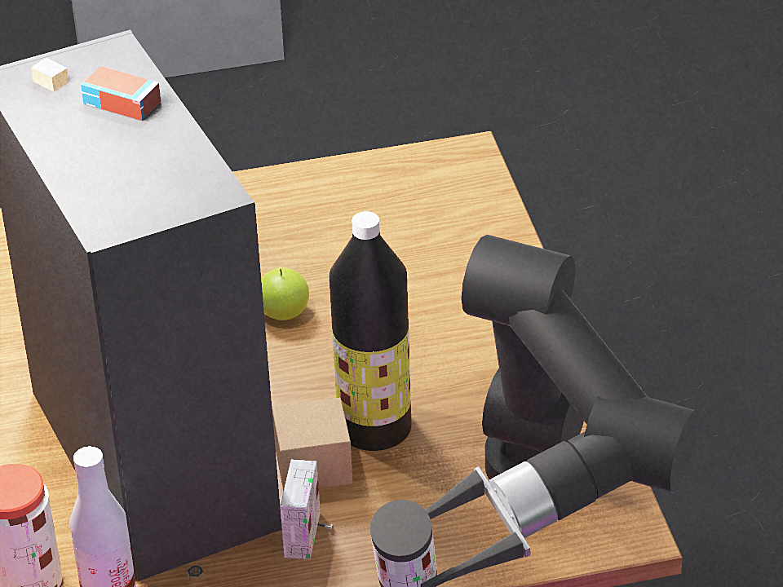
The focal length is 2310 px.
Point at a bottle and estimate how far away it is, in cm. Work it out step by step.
Position in the image: (99, 527)
Opposite edges: (69, 523), (125, 514)
Apparent span = √((125 - 69)² + (523 - 514)²) = 57 px
Physical span ≈ 5.9 cm
Depth = focal length × physical span / apparent span = 2310 × 5.9 / 57 = 239.1 cm
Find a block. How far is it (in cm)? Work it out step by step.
Position in the image: (50, 74)
Opposite edges: (32, 66), (66, 83)
Apparent span = √((66 - 32)² + (83 - 66)²) = 38 px
Physical span ≈ 4.0 cm
Depth = focal length × physical span / apparent span = 2310 × 4.0 / 38 = 243.2 cm
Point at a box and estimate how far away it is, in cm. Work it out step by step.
Position in the image: (314, 439)
Opposite edges: (276, 449), (349, 440)
Apparent span = √((349 - 276)² + (449 - 440)²) = 74 px
Physical span ≈ 8.4 cm
Depth = focal length × physical span / apparent span = 2310 × 8.4 / 74 = 262.2 cm
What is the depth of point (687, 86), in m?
4.532
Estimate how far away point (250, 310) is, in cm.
240.6
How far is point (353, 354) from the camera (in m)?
2.627
